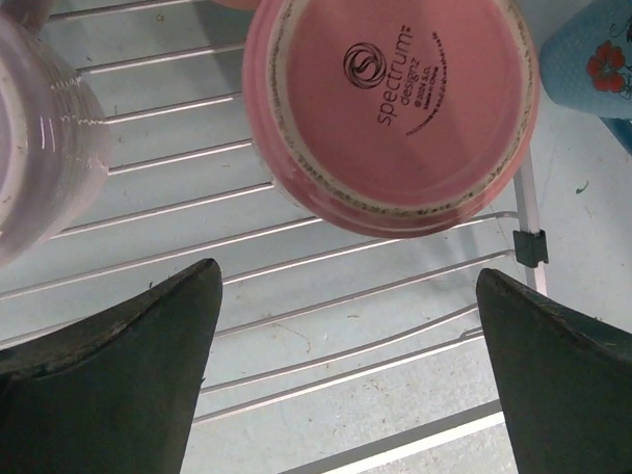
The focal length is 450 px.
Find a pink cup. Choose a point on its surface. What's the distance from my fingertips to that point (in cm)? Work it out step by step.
Where the fingertips would meet: pixel (346, 279), depth ≈ 14.9 cm
Pink cup: pixel (390, 74), depth ≈ 12.5 cm
Ahead = object depth − fingertip depth = 12.5 − 14.9 = -2.4 cm
Right of the fingertips ≈ 1.2 cm
Down from the fingertips ≈ -6.0 cm
Distance = √(ahead² + right² + down²) = √((-2.4)² + 1.2² + (-6.0)²) = 6.6 cm
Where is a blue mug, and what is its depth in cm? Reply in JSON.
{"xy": [623, 81], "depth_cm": 22.1}
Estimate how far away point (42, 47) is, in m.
0.15
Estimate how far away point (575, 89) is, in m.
0.26
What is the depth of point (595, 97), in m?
0.25
